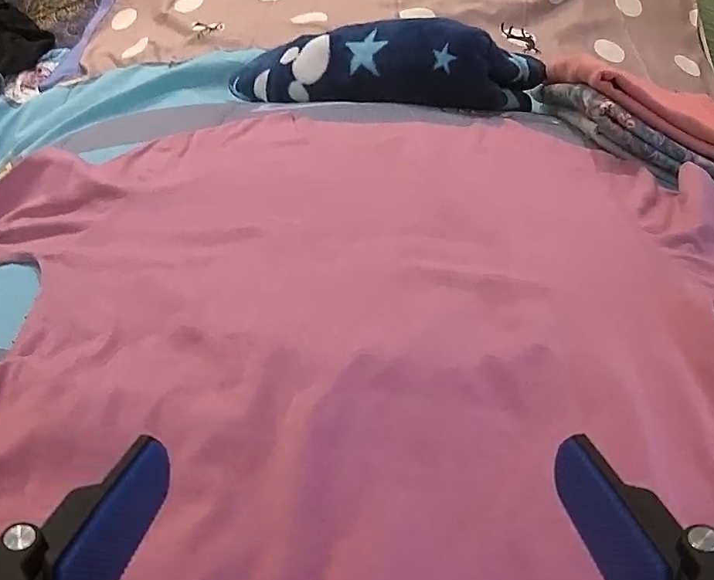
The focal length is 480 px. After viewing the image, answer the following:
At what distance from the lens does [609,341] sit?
205 mm

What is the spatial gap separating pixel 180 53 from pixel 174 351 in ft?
2.439

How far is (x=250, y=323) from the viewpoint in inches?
8.57

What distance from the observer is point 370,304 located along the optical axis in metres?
0.226

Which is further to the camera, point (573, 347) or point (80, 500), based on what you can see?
point (573, 347)

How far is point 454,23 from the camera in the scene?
41.3cm

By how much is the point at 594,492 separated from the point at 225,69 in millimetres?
716

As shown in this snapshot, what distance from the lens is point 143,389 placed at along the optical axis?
189 mm

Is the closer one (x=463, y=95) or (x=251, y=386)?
(x=251, y=386)

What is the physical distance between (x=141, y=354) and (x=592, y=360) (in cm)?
20.9

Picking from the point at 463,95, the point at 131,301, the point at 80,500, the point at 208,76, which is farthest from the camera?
the point at 208,76

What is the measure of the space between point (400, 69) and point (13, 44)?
3.448ft

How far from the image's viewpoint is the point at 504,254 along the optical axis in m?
0.254

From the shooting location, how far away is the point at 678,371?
190 mm

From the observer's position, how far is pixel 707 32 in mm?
784

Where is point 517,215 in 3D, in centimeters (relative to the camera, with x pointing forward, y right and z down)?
(28.2, 10.0, -4.7)

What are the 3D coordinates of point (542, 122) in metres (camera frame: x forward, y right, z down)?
(0.417, 0.180, -0.164)

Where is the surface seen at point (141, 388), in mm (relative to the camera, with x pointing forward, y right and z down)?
(189, -94, 42)

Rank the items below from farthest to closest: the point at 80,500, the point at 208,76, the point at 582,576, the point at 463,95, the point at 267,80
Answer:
the point at 208,76 > the point at 267,80 > the point at 463,95 > the point at 582,576 > the point at 80,500

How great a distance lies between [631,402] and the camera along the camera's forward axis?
7.07 inches

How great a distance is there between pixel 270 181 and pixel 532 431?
0.750 ft

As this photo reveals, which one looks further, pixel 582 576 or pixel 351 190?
pixel 351 190

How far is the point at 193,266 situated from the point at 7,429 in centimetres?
13.4
